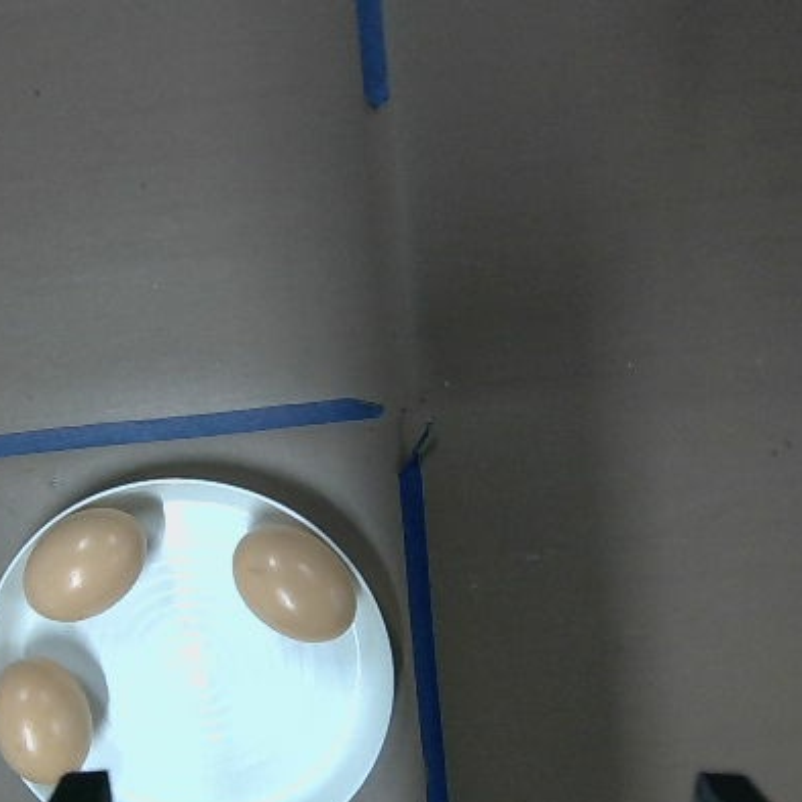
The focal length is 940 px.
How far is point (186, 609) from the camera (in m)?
0.421
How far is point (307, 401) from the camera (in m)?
0.400
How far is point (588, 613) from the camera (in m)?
0.414
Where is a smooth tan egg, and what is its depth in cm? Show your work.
Position in the image: (41, 723)
Edge pixels: (41, 660), (41, 782)
Apparent size = 782 - 660 = 122 px
Physical size ≈ 5.3 cm
Distance from the camera = focal length × physical size / apparent size = 940 × 5.3 / 122 = 40.8 cm
